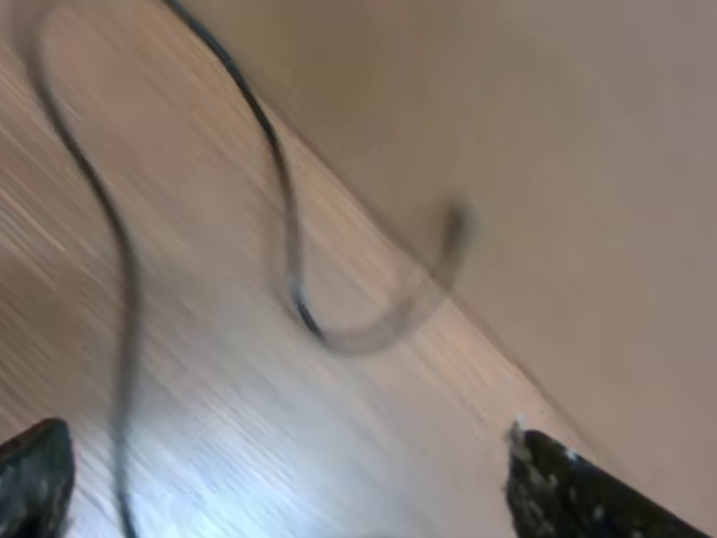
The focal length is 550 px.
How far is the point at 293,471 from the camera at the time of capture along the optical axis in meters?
0.311

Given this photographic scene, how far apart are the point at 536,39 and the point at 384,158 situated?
122 millimetres

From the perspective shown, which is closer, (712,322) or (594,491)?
(594,491)

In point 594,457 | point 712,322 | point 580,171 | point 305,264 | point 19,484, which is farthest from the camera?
point 594,457

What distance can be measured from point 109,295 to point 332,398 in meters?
0.143

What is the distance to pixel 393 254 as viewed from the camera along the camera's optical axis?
0.377 metres

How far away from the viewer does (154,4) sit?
32.8cm

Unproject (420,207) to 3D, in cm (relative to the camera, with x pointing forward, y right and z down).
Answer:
(35.1, 3.8, -3.9)

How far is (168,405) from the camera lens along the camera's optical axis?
284mm

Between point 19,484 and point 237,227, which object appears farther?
point 237,227

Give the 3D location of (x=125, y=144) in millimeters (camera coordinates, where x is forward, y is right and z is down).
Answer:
(301, -133, -71)

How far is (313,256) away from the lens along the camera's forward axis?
0.346 m

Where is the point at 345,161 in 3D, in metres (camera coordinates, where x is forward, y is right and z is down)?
(0.358, -0.009, -0.070)

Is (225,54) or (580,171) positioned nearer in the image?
(580,171)

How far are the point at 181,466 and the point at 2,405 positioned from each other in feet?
0.305

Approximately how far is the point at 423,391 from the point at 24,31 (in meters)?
0.323

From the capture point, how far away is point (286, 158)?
0.352 m

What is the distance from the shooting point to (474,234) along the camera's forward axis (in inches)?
13.48

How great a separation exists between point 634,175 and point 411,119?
112mm

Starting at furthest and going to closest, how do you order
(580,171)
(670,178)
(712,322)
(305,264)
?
(305,264), (712,322), (580,171), (670,178)

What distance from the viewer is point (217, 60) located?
34.1 centimetres

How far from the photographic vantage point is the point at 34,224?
0.269m

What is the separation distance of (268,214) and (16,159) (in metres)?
0.143
